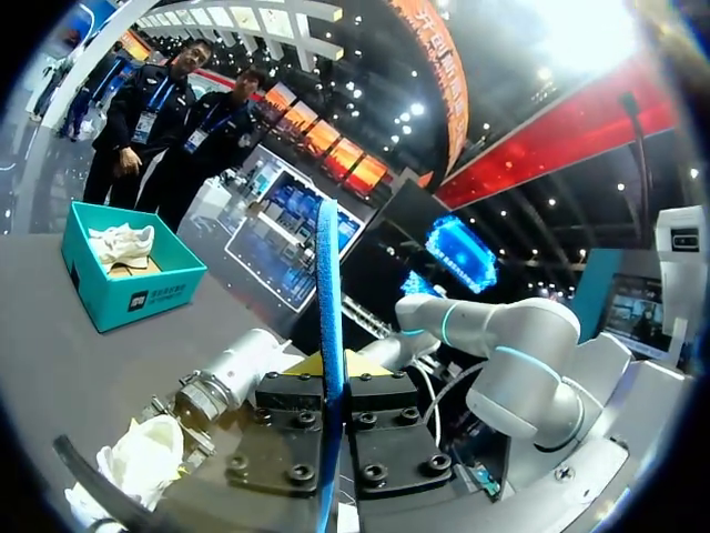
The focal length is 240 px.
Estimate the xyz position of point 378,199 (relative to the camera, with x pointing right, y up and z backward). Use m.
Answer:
(0.737, 1.568, -5.354)

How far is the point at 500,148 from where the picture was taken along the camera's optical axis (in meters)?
2.86

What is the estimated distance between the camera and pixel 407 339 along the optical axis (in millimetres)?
559

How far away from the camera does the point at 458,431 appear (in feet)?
8.33

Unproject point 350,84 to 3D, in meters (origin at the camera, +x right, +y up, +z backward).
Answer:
(0.057, 4.154, -4.228)

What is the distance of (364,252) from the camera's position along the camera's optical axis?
246.1cm

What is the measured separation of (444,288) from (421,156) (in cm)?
369.9

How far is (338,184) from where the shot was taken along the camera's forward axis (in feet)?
17.40

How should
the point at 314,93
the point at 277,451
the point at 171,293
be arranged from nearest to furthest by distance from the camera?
the point at 277,451, the point at 171,293, the point at 314,93

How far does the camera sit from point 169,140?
2.827 ft

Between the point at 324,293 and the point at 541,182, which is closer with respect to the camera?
the point at 324,293

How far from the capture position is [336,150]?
524.0cm

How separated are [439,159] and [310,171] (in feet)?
9.88

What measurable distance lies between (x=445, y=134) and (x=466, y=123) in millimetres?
520

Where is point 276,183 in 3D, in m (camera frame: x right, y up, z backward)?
(-1.694, 1.968, -5.219)

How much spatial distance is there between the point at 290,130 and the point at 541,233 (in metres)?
6.46

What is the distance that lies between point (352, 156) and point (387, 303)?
4150mm

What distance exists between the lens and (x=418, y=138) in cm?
444.0

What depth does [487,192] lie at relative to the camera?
3.79 meters

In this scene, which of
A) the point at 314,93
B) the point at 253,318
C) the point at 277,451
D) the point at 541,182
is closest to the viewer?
the point at 277,451

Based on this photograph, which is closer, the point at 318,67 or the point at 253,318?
the point at 253,318

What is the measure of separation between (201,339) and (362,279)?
2.02 metres

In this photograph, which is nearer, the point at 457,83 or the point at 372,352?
the point at 372,352
